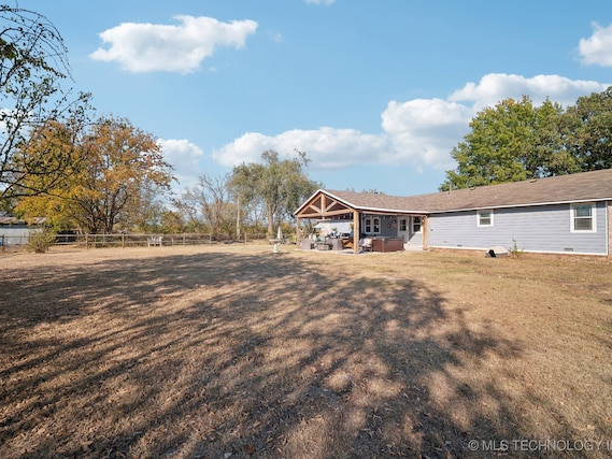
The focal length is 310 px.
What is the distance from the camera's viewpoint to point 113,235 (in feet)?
80.9

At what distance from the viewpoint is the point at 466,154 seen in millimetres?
35199

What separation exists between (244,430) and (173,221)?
35216 mm

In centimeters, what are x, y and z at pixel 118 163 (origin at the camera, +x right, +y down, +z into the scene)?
(-1520, -535, 2571)

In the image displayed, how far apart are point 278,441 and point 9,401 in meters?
2.68

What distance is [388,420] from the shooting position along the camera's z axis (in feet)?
8.71

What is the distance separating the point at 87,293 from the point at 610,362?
9.83 metres

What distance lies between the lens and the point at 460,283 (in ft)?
27.9

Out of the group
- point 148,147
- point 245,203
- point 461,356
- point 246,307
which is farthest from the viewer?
point 245,203

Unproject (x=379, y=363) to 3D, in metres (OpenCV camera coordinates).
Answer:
(0.91, 1.66, 3.74)

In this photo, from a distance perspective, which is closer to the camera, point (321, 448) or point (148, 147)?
point (321, 448)

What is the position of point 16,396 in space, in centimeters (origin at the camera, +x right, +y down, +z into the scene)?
(-284, 164, 314)

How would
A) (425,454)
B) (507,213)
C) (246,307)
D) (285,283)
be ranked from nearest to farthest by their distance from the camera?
(425,454), (246,307), (285,283), (507,213)

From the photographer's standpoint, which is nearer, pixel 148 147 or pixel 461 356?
pixel 461 356

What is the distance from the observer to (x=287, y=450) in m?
2.32

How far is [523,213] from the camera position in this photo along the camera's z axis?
14963mm

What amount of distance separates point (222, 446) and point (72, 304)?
19.6ft

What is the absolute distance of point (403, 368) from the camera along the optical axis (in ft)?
11.8

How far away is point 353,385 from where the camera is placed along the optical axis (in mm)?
3264

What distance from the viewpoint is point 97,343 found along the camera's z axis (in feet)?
14.7

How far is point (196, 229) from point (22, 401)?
3302cm

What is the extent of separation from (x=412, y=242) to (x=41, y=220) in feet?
103
